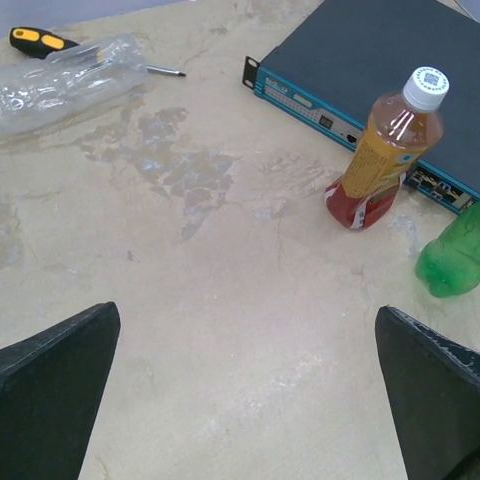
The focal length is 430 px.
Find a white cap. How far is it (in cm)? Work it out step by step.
Pixel: (428, 84)
Endpoints: (414, 107), (438, 70)
Size in pixels = √((438 − 414)² + (107 − 70)²) = 44 px
Actual size ≈ 3.3 cm
Distance from the camera = focal length × actual size / size in pixels = 430 × 3.3 / 44 = 32.2 cm
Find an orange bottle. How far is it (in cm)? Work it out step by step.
Pixel: (404, 127)
Endpoints: (365, 128), (414, 164)
Size in pixels = √((414 − 365)² + (164 − 128)²) = 61 px
Actual size ≈ 5.4 cm
Distance from the camera = focal length × actual size / size in pixels = 430 × 5.4 / 61 = 38.1 cm
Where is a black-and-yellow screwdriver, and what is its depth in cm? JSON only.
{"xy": [36, 42], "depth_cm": 48.4}
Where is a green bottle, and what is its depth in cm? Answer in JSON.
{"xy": [466, 257], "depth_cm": 38.4}
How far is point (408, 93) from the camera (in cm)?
33.4
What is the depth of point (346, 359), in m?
0.406
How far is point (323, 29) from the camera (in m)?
0.544
